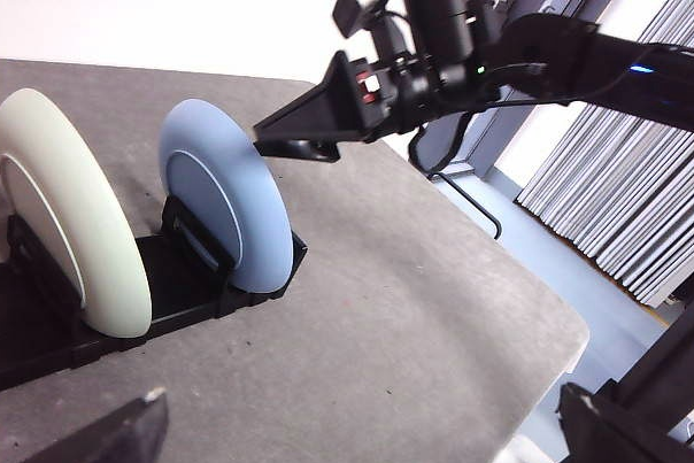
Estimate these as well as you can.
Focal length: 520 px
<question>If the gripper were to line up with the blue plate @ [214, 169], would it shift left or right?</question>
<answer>left</answer>
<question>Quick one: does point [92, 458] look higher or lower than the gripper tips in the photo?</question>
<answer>lower</answer>
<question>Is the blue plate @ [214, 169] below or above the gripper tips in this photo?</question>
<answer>above</answer>
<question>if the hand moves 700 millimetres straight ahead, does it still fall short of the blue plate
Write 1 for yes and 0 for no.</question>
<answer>0</answer>
